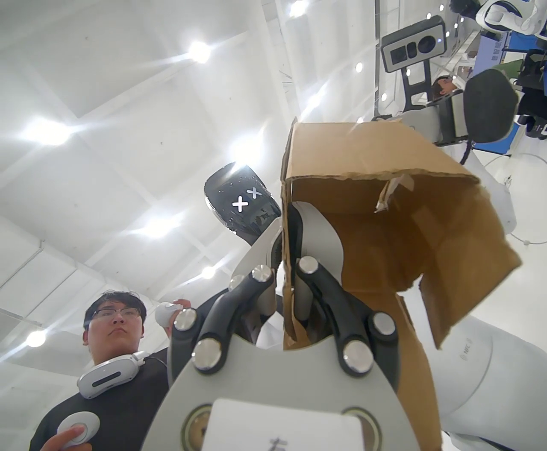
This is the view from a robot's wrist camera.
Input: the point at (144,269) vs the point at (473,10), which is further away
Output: The point at (144,269)
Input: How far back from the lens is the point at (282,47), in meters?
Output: 3.68 meters
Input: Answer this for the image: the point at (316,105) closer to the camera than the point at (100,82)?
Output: No
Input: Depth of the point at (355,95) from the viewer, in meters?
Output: 5.05 meters
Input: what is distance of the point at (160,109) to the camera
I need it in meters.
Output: 3.03 meters
